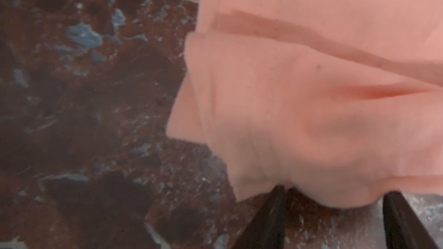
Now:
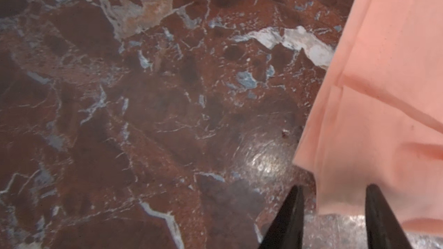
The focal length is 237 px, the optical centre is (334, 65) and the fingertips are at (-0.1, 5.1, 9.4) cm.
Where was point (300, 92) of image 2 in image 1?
[169, 41]
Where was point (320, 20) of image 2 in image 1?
out of view
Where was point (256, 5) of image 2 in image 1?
out of view
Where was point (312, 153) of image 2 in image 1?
[198, 122]
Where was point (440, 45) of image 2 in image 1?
out of view
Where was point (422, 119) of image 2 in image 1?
[335, 50]
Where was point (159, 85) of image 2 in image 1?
out of view
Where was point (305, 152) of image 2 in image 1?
[193, 120]
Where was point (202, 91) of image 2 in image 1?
[16, 63]
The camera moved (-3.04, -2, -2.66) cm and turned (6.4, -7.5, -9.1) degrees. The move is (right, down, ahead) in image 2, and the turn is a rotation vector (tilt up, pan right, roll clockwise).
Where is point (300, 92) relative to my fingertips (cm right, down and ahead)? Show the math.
In image 1: (169, 41)
Lens distortion: small
With the camera's turn undone = (169, 41) rotated by (-6.4, 7.5, 9.1) degrees = (216, 47)
Parallax in x = 216 - 300 = -84 px
Pixels from centre = 216 - 334 = -118 px
Depth = (focal length * move right - pixels from centre * move ahead) / parallax = (237 * (-3.04) - (-118) * (-2.66)) / (-84) = (-720.48 - 313.88) / (-84) = -1034.36 / (-84) = 12.3 cm
Right of the camera = (x - centre x) * depth / focal length = (300 - 334) * 12.3 / 237 = -1.8 cm
Down from the camera = (y - centre y) * depth / focal length = (92 - 65) * 12.3 / 237 = 1.4 cm
From the fingertips = (right, down, depth) - fingertips = (-1.8, 1.4, 12.3) - (-0.1, 5.1, 9.4) = (-1.7, -3.7, 2.9) cm
Is that point where the fingertips would close? no
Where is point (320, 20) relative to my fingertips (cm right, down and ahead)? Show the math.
In image 1: out of view, so can't triangulate
Depth by eye ~ 12.2 cm
Right of the camera = (x - centre x) * depth / focal length = (320 - 334) * 12.2 / 237 = -0.7 cm
Down from the camera = (y - centre y) * depth / focal length = (20 - 65) * 12.2 / 237 = -2.3 cm
From the fingertips = (right, down, depth) - fingertips = (-0.7, -2.3, 12.2) - (-0.1, 5.1, 9.4) = (-0.6, -7.4, 2.8) cm
Is that point where the fingertips would close? no
